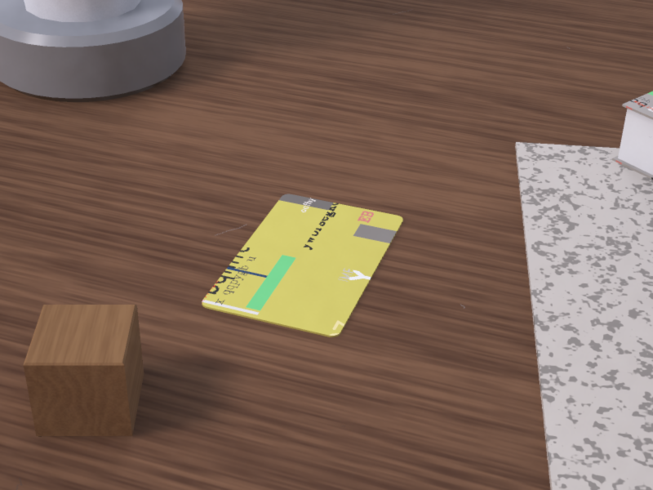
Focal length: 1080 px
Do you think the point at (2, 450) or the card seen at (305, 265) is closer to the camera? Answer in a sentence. The point at (2, 450) sits closer.
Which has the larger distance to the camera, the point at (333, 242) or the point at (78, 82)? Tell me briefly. The point at (78, 82), by depth.
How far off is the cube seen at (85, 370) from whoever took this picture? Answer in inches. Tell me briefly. Maybe 12.8 inches.
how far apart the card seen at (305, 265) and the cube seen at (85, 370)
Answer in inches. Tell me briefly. ~4.7 inches
